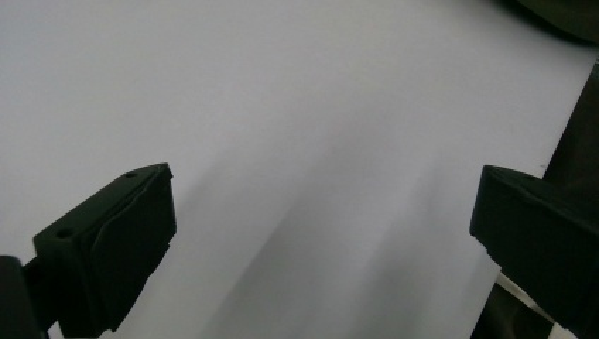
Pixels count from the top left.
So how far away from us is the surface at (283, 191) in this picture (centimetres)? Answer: Roughly 15.0 cm from the viewpoint.
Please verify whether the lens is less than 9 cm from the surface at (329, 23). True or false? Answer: false
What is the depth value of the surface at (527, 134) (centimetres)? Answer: Estimated at 16.0 cm.
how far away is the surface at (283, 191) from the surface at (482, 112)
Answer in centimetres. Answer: About 11.7 cm, straight-line.
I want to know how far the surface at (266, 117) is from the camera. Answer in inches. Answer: Roughly 6.7 in.
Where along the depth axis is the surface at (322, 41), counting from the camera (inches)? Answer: Around 7.7 in.
